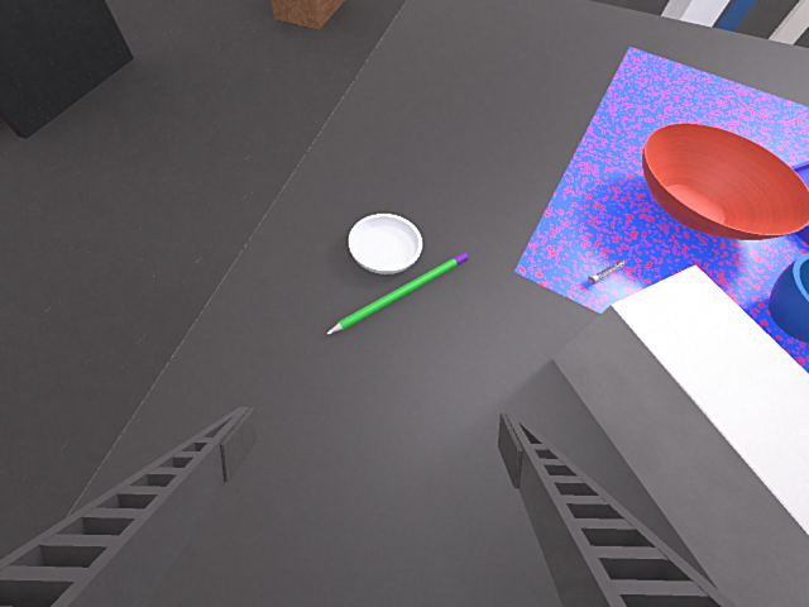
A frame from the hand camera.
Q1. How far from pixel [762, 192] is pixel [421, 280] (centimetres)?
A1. 39.9

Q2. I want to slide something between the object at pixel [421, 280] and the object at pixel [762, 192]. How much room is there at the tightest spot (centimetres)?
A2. 20.3

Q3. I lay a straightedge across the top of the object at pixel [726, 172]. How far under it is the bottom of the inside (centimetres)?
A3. 4.7

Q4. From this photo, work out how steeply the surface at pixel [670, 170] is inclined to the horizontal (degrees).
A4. 35

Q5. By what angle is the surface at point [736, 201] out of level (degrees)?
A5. 35

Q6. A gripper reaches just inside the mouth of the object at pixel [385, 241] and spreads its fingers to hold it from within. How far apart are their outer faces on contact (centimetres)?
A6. 6.2

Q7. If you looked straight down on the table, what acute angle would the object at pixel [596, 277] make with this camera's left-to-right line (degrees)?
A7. 31

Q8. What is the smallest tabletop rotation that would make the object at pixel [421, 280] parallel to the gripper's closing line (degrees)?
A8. 37

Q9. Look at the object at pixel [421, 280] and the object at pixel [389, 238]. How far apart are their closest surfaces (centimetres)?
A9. 1.3

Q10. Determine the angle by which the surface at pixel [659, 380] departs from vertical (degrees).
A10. 0

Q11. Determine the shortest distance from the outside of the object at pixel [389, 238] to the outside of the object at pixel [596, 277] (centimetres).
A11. 16.1

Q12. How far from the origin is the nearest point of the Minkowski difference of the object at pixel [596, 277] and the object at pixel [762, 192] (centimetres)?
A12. 7.1

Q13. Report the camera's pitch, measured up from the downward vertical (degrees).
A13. 31

